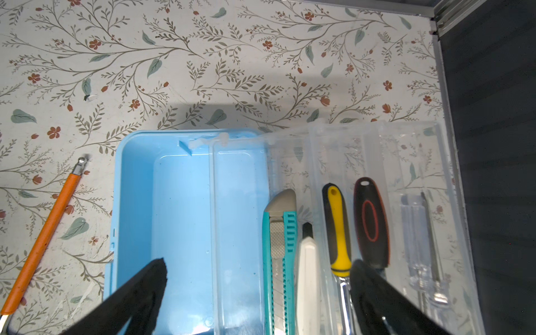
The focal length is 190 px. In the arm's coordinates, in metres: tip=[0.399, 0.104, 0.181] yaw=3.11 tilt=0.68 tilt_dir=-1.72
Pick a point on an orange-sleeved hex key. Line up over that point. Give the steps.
Orange-sleeved hex key: at (67, 190)
Where the gripper would land: (244, 230)
Error right in the image ≈ -0.224 m
Error up in the image ≈ 0.049 m
Image right, in the arm's axes = (cos(yaw), sin(yaw)) = (cos(3.11), sin(3.11)) = (-1.000, 0.032)
Image up, in the arm's axes = (-sin(yaw), cos(yaw)) = (-0.032, -1.000)
Move = error right × image right + error up × image up = -0.224 × (-1.000, 0.032) + 0.049 × (-0.032, -1.000) = (0.222, -0.056) m
Goal = tip + move = (0.399, 0.104) + (0.222, -0.056) = (0.621, 0.048) m
Distance to move = √(0.222² + (-0.056)²) = 0.229 m
Lined up before moving (within 0.02 m)? 0.229 ≥ 0.02, so no
